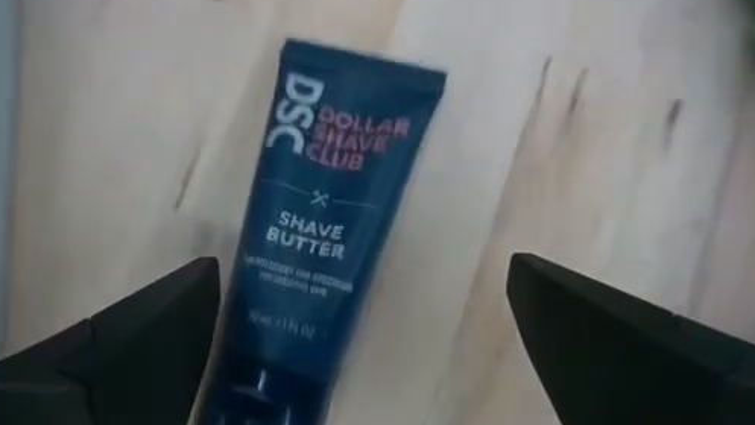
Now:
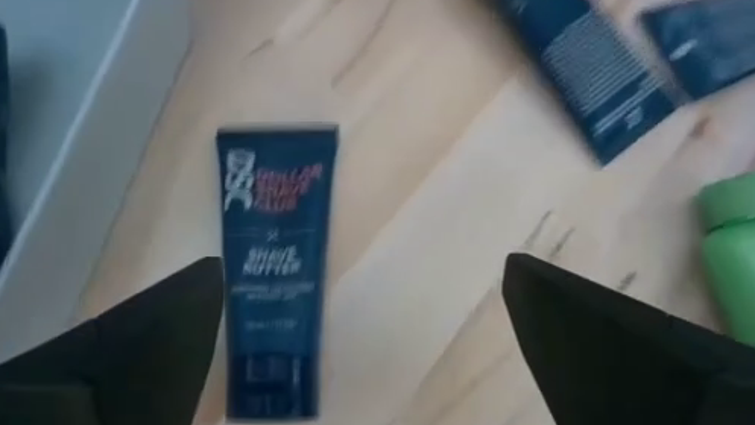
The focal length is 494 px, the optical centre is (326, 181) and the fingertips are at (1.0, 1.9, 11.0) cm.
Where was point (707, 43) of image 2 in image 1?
out of view
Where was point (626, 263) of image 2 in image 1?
[665, 94]
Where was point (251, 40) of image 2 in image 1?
out of view
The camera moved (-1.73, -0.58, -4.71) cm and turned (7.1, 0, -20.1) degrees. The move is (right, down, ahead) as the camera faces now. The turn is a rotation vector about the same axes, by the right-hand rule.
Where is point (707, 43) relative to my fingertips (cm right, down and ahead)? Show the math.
Match in image 1: out of view, so can't triangulate
Depth ≈ 20.1 cm
Right of the camera ≈ 15.7 cm
Down from the camera ≈ -5.7 cm
From the fingertips = (right, down, depth) - fingertips = (15.7, -5.7, 20.1) - (1.0, 1.9, 11.0) = (14.7, -7.6, 9.1) cm
If I closed now, would that point be between the fingertips? no
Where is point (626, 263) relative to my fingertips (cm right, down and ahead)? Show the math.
Match in image 1: (665, 94)
Lens distortion: small
Without the rotation = (665, 94) rotated by (-7.1, 0, 20.1) degrees = (664, 276)
Parallax in x = 664 - 626 = 38 px
Pixels from centre = 664 - 326 = 338 px
Depth = (focal length × move right - pixels from centre × move ahead) / parallax = (494 × (-1.73) - 338 × (-4.71)) / 38 = (-854.62 - (-1591.98)) / 38 = 737.36 / 38 = 19.4 cm
Right of the camera ≈ 12.0 cm
Down from the camera ≈ 3.3 cm
From the fingertips = (right, down, depth) - fingertips = (12.0, 3.3, 19.4) - (1.0, 1.9, 11.0) = (11.0, 1.4, 8.4) cm
If I closed now, would that point be between the fingertips? no
